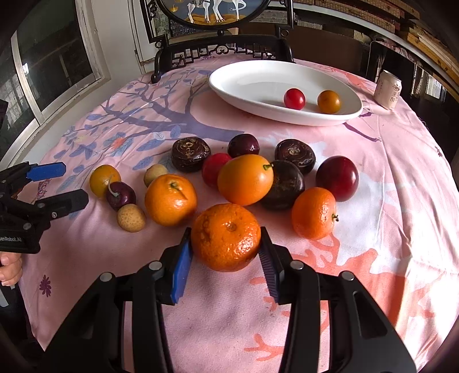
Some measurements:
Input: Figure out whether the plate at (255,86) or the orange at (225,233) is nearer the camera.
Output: The orange
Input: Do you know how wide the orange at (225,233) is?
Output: 4.1 centimetres
